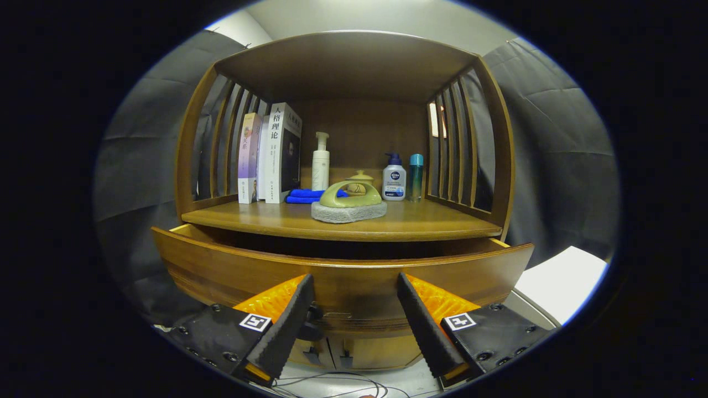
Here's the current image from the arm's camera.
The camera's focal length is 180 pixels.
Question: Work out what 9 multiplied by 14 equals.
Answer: 9 multiplied by 14 equals 126.

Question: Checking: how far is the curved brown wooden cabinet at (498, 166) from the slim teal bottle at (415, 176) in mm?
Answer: 252 mm

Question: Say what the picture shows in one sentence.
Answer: A two-jawed gripper faces a wooden cabinet with an open drawer and a shelf holding books, bottles, a blue cloth and a green-handled brush.

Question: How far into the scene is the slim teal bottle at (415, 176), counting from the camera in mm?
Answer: 455 mm

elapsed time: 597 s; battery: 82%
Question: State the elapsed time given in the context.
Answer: The elapsed time is 597 s.

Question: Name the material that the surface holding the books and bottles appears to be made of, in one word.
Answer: Wood

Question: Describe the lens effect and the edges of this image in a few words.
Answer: Fisheye distortion with black edges

